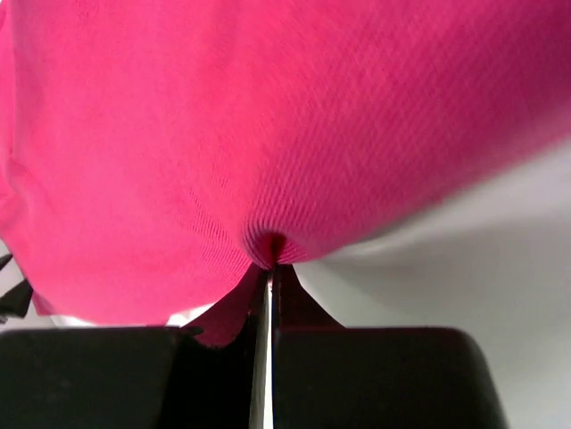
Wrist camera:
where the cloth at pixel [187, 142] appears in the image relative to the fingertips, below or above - above
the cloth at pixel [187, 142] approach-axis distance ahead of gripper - 6 centimeters
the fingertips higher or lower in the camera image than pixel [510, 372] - higher
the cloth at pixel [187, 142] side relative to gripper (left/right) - left
